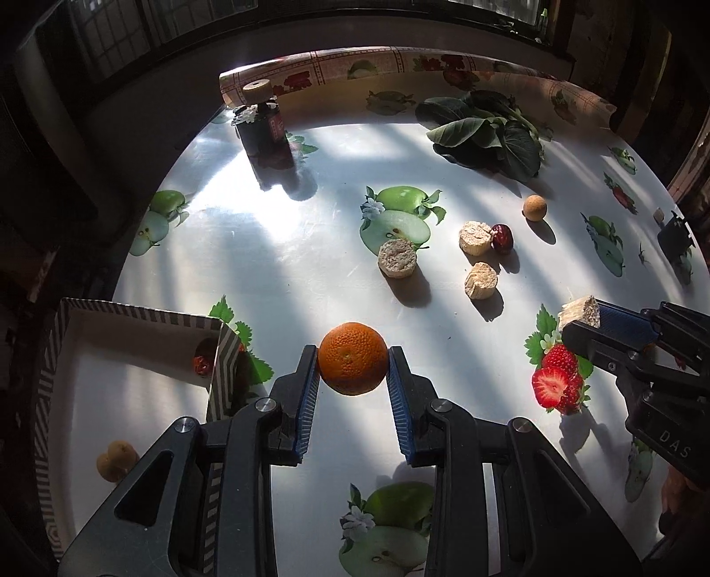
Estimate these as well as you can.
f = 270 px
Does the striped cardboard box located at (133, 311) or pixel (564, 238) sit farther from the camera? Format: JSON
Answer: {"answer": "pixel (564, 238)"}
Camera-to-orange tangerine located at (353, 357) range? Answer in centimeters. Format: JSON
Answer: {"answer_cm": 10.8}
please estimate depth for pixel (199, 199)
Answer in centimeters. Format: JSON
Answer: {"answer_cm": 26.8}
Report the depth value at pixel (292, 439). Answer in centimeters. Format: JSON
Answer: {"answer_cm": 7.0}
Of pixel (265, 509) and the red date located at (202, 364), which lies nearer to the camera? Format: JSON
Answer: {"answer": "pixel (265, 509)"}
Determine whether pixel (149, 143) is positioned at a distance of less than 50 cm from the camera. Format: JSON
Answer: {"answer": false}
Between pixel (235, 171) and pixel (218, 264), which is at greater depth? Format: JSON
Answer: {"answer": "pixel (235, 171)"}
